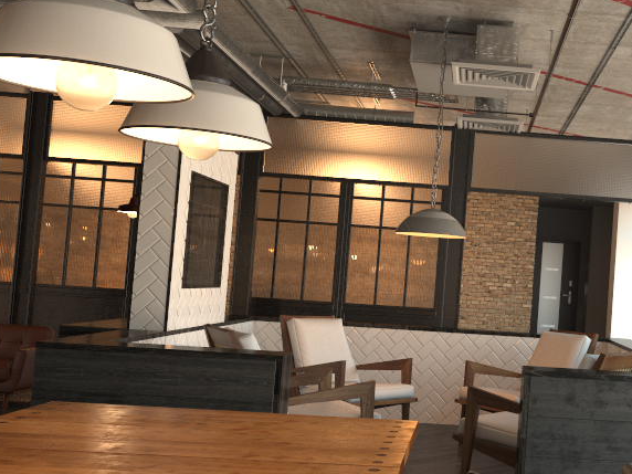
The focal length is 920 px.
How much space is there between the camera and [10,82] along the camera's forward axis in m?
1.87

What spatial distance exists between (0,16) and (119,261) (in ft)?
29.0

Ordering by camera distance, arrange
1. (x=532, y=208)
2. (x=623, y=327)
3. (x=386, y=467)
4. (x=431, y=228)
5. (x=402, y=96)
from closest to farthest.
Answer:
(x=386, y=467) → (x=431, y=228) → (x=402, y=96) → (x=623, y=327) → (x=532, y=208)

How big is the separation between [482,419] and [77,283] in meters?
6.11

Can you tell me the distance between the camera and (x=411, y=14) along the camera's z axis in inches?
257

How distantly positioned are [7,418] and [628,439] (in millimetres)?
2891

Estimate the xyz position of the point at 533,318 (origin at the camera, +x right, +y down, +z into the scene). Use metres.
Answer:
(3.75, 1.43, 15.67)

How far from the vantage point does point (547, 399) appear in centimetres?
447

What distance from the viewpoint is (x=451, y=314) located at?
8.72 meters

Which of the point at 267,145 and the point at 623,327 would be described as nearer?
the point at 267,145

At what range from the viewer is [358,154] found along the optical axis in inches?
352

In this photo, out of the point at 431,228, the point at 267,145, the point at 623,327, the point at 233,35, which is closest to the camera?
the point at 267,145

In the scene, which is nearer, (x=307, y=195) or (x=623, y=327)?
(x=307, y=195)

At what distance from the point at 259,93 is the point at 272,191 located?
211 centimetres

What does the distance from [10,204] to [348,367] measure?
4.85 m

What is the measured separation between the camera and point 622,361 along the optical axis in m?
5.04

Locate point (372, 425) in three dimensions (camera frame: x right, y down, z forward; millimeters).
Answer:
(179, 579, 2854)

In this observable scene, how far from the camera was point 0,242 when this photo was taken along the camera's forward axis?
34.7 feet

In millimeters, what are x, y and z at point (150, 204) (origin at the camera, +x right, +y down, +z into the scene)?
(-970, -196, 6076)

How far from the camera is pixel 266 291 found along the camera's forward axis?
10106 millimetres

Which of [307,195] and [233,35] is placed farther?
[307,195]

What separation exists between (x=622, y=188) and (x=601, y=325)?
6.61 metres

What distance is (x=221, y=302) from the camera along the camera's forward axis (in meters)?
7.21
